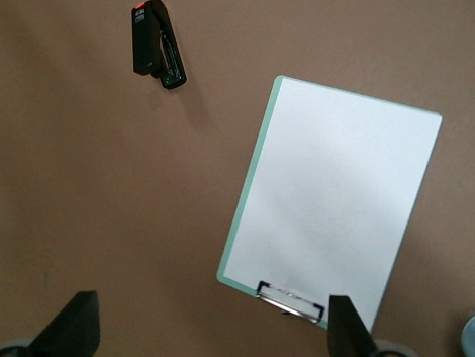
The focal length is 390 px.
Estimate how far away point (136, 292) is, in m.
0.620
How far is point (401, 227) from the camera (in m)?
0.489
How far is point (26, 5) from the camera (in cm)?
71.3
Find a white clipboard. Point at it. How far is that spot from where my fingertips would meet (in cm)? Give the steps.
Where the fingertips would meet: pixel (217, 304), depth ≈ 16.4 cm
White clipboard: pixel (340, 159), depth ≈ 51.6 cm
Ahead = object depth − fingertip depth = 51.6 − 16.4 = 35.2 cm
Right of the fingertips ≈ 13.9 cm
Down from the fingertips ≈ -6.3 cm
Straight-line distance = √(ahead² + right² + down²) = √(35.2² + 13.9² + (-6.3)²) = 38.4 cm
